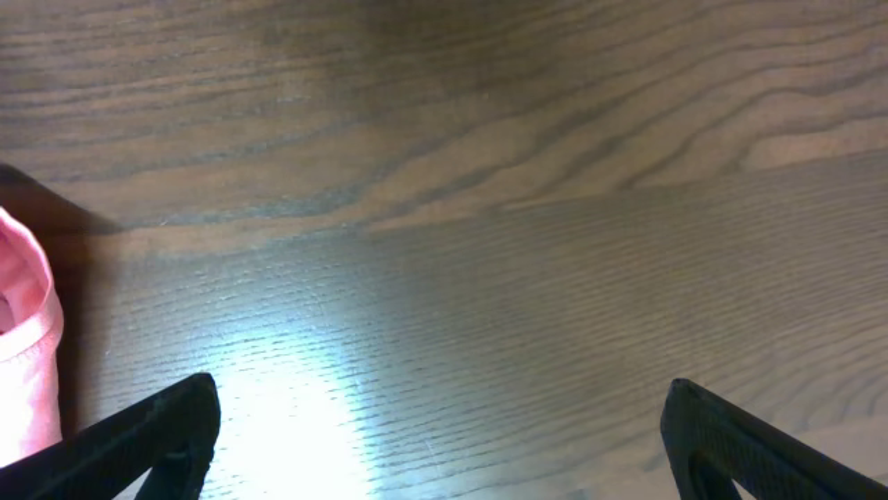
### from the fingertips, is the pink T-shirt near (x=32, y=321) under 40cm away
(A) No
(B) Yes
(B)

